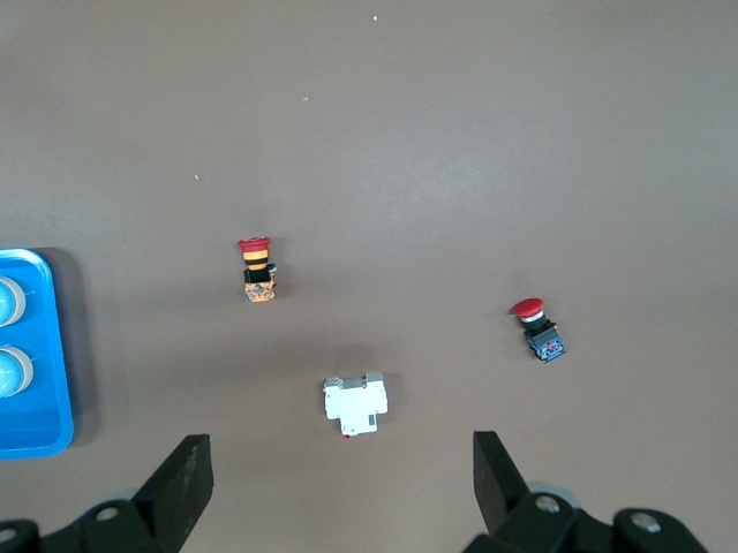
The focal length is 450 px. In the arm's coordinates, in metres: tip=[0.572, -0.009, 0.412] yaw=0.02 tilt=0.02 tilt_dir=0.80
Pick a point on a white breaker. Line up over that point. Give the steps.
White breaker: at (352, 403)
Spot straight below the gripper: (356, 290)
Offset right in the picture ≈ -0.007 m
Offset up in the picture ≈ -0.139 m
Picture right, in the arm's axes = (cos(yaw), sin(yaw)) = (cos(0.02), sin(0.02)) = (1.000, 0.020)
Picture up, in the arm's axes = (-sin(yaw), cos(yaw)) = (-0.020, 1.000)
Move = offset right × picture right + offset up × picture up = -0.007 × (1.000, 0.020) + (-0.139) × (-0.020, 1.000) = (-0.004, -0.139) m
New position = tip + move = (0.572, -0.009) + (-0.004, -0.139) = (0.568, -0.148) m
Distance to move = √((-0.004)² + (-0.139)²) = 0.139 m
Lined up to begin with (within 0.02 m)? 0.139 ≥ 0.02, so no
